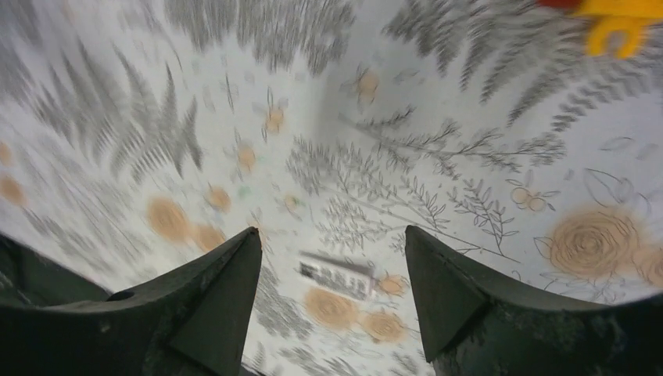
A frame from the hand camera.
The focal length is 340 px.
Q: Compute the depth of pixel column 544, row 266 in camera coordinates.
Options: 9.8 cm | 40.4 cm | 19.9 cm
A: 19.9 cm
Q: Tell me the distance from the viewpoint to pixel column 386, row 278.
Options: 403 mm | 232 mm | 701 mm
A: 232 mm
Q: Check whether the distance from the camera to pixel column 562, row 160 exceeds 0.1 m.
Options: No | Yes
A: Yes
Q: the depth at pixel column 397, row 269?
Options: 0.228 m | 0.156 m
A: 0.228 m
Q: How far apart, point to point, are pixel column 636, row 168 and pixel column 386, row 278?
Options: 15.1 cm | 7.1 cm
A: 15.1 cm
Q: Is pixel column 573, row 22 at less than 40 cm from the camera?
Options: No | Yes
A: Yes
